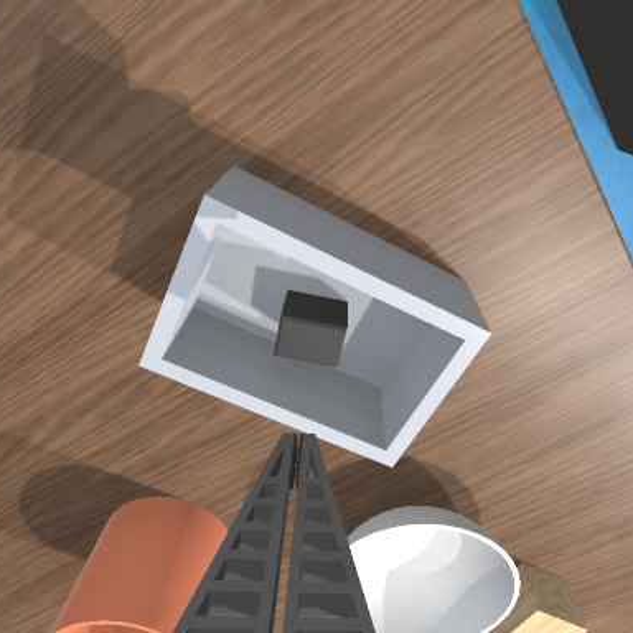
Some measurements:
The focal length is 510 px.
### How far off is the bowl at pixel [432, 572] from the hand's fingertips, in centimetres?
24.1

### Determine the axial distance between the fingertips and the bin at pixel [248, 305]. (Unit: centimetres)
10.2

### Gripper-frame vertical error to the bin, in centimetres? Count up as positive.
0.3

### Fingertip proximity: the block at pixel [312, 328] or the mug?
block

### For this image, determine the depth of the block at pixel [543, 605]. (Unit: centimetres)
33.4

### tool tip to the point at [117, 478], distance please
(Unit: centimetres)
20.9

